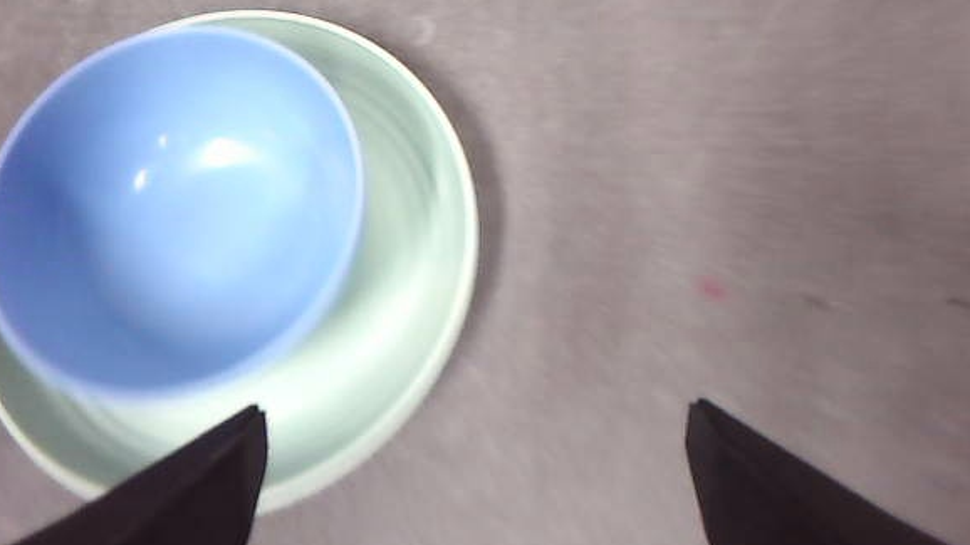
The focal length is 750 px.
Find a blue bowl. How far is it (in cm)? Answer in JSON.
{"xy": [173, 193], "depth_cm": 32.8}
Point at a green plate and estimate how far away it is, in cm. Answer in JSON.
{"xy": [334, 399], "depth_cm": 29.2}
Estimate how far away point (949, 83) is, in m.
0.315
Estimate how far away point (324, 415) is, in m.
0.289
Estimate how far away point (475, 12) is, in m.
0.345
